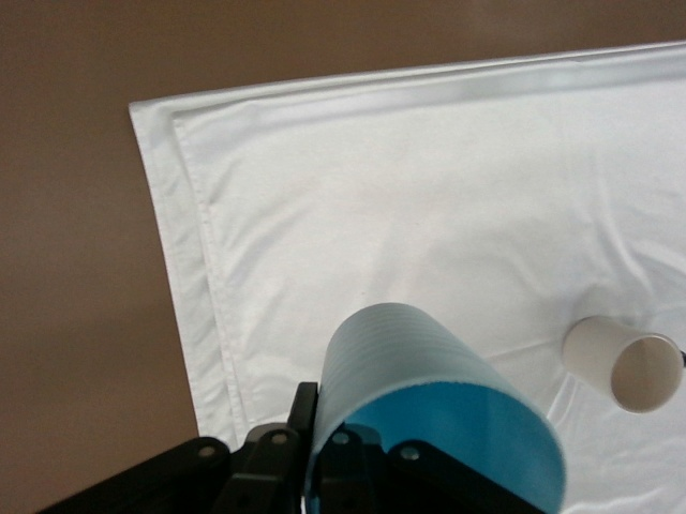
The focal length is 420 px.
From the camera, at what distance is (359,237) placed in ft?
1.564

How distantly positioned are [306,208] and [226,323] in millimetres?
158

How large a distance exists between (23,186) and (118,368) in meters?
0.215

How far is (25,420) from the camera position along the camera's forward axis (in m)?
0.452

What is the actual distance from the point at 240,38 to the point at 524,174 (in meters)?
0.355

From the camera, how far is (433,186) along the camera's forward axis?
0.481m

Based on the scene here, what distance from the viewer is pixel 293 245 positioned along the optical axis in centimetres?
46.7

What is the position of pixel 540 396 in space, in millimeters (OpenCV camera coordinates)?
(254, 177, 540)

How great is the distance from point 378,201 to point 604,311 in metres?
0.333

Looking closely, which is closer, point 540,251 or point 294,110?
point 294,110

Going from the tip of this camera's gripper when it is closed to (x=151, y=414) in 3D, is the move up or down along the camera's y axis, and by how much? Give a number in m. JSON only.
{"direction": "down", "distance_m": 0.113}

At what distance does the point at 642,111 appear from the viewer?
506 mm

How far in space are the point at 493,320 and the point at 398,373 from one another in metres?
0.439

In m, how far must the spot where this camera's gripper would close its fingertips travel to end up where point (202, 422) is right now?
0.374

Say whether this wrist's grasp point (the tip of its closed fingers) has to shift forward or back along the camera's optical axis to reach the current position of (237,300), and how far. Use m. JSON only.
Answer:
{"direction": "forward", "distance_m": 0.302}

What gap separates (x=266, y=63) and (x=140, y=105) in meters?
0.136

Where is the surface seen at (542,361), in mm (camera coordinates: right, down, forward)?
(253, 129, 533)

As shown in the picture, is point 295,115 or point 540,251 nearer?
point 295,115

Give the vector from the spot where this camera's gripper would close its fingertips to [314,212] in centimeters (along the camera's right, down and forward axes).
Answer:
(-2.5, -11.7, 30.1)

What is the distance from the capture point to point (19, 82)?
0.410m

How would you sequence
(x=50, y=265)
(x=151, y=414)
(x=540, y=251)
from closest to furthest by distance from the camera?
(x=50, y=265), (x=151, y=414), (x=540, y=251)

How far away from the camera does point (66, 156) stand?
0.425 meters

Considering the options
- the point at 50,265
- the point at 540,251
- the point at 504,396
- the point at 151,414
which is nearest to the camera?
the point at 504,396

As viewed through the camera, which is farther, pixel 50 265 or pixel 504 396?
pixel 50 265

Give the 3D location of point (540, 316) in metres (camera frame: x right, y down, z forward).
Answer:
(0.246, 0.069, 0.524)

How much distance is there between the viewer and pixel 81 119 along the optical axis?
1.385ft

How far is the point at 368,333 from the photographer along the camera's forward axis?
15.2 centimetres
